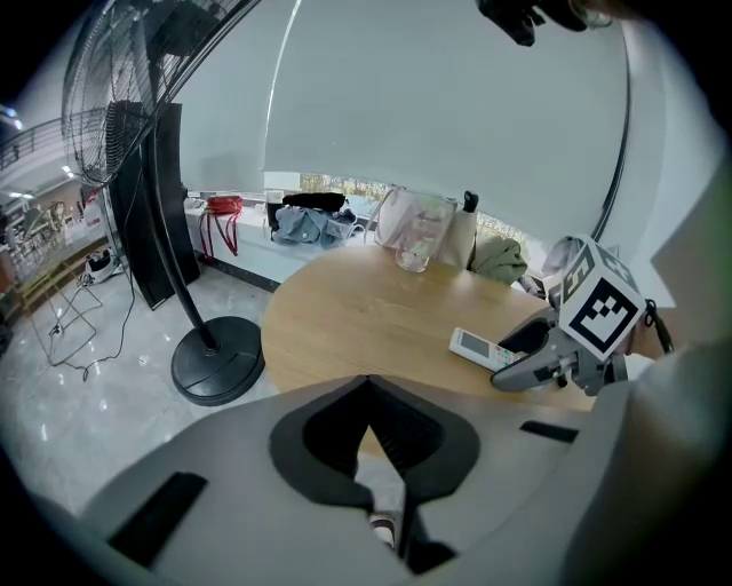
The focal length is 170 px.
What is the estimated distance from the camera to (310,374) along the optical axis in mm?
165

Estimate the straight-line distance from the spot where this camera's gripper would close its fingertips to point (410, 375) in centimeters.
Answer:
9.6

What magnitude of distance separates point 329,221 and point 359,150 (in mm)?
364

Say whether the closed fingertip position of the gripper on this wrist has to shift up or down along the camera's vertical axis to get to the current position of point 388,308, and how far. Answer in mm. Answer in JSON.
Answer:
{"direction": "up", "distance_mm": 25}

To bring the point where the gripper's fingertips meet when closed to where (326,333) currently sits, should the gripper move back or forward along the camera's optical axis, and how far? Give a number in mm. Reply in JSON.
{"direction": "forward", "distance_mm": 105}

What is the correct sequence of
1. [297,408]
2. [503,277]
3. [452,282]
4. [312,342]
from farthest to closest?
[503,277]
[452,282]
[312,342]
[297,408]

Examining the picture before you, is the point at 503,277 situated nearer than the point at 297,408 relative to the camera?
No

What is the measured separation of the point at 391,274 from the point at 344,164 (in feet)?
1.980

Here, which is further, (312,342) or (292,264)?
(292,264)

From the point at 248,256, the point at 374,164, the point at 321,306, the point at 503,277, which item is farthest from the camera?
the point at 248,256

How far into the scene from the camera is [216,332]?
0.579 metres

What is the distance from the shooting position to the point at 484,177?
1.801 feet

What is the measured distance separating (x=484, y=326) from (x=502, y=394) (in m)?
0.137

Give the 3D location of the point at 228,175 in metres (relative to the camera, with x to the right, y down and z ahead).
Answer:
(-0.866, -0.728, 0.791)

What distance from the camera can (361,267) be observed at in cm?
38.1

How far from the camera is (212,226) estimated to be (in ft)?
2.538

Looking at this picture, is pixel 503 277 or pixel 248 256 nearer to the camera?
pixel 503 277

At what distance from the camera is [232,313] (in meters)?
0.768

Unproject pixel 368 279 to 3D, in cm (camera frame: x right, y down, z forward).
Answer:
(0.6, -2.2, 34.3)

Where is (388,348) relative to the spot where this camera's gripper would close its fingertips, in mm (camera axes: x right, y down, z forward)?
(21, 20, 102)

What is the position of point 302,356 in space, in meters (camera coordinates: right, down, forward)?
(-0.071, 0.074, 0.181)

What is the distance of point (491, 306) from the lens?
347 mm

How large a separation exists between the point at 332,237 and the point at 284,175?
633 millimetres

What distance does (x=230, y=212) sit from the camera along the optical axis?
79.3 cm

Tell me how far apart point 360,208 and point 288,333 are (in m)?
0.963

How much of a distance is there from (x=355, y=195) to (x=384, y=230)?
0.555 meters

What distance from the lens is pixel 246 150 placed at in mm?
688
